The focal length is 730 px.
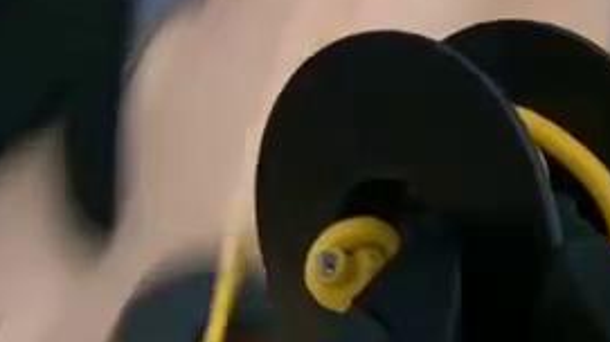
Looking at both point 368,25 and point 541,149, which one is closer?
point 541,149

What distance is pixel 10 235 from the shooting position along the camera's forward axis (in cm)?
25.5

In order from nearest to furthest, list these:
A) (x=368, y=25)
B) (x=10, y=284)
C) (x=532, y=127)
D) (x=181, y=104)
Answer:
(x=532, y=127) → (x=10, y=284) → (x=181, y=104) → (x=368, y=25)

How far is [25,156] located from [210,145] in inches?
2.45

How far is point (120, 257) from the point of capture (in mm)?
259

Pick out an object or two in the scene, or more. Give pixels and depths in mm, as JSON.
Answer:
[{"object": "small black spool", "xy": [471, 192], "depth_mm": 94}]

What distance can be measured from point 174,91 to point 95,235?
0.065 m

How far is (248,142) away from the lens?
0.292 meters

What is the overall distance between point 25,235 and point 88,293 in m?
0.028

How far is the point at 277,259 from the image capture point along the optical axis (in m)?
0.126

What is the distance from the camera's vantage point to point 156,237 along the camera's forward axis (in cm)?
26.5

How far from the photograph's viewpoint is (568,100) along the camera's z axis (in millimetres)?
112

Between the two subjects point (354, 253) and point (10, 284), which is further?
point (10, 284)

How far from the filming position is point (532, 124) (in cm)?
11.0

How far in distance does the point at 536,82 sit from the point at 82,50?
200 millimetres

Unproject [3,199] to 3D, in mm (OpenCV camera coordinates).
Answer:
(-97, 8, 260)

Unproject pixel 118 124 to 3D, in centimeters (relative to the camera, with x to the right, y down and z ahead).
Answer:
(-6.4, -1.7, 27.0)

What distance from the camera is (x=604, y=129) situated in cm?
11.1
